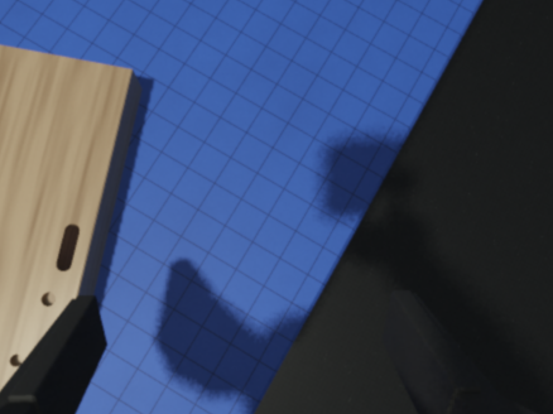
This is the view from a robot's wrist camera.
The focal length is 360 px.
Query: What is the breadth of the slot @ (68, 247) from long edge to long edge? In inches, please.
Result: 0.3
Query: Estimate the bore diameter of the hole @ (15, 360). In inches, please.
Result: 0.2
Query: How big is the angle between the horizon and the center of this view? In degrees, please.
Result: 76
